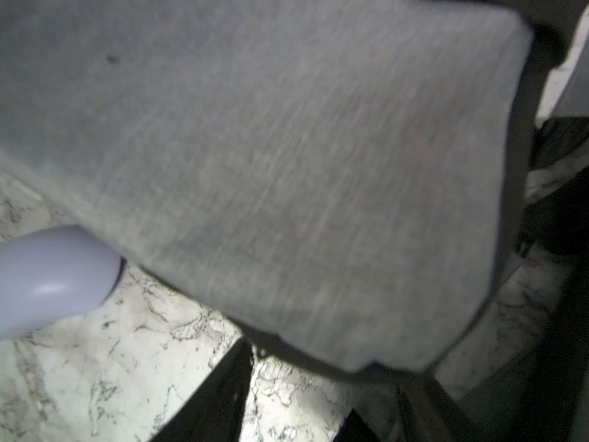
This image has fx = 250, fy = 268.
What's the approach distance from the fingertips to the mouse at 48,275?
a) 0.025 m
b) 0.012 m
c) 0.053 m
c
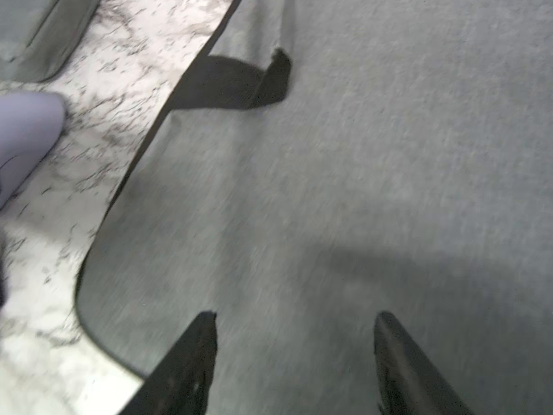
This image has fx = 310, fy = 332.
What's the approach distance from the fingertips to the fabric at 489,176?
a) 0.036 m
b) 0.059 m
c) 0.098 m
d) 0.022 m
b
